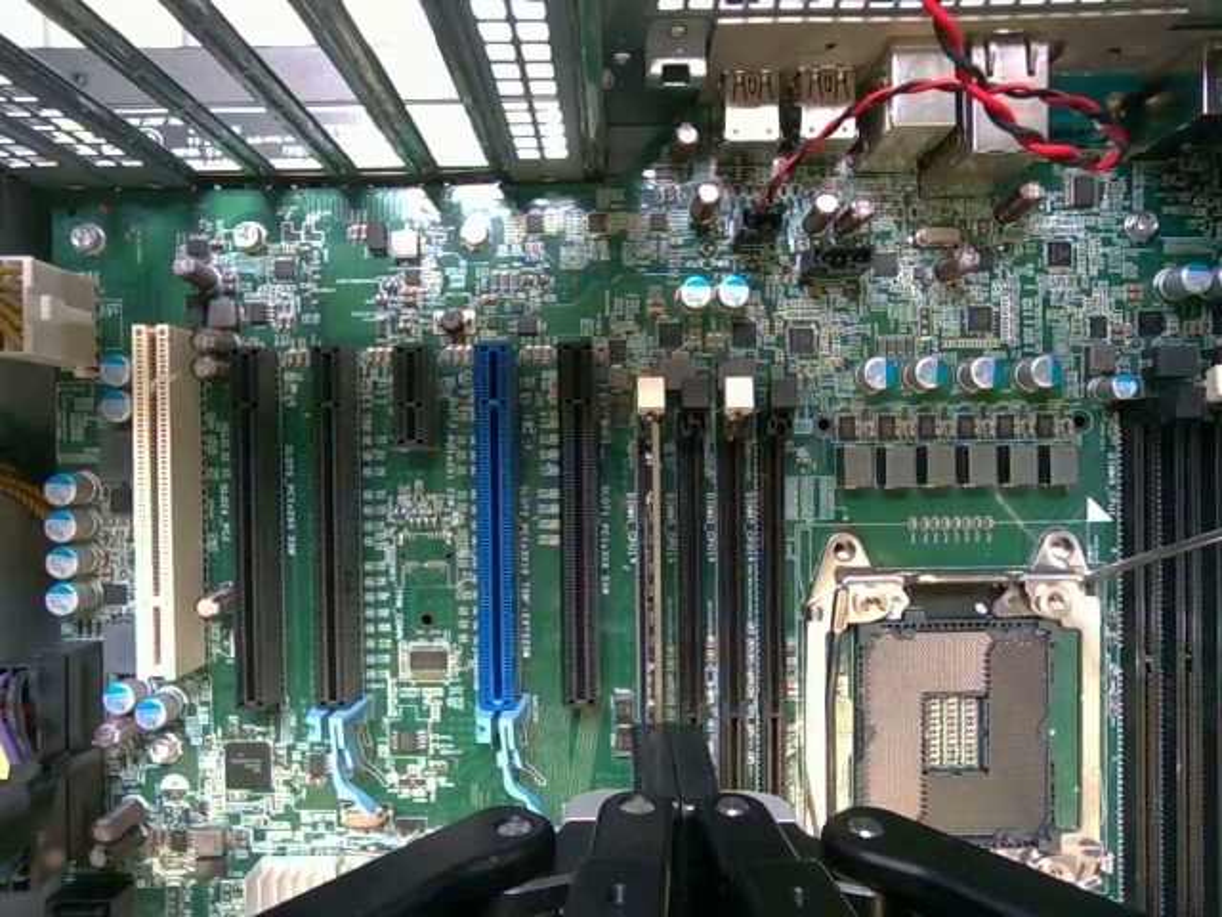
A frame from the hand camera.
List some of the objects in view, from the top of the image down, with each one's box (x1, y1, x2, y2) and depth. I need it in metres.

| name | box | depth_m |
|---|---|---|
| green motherboard | [55, 157, 1218, 915] | 0.194 |
| white power connector | [0, 256, 97, 373] | 0.173 |

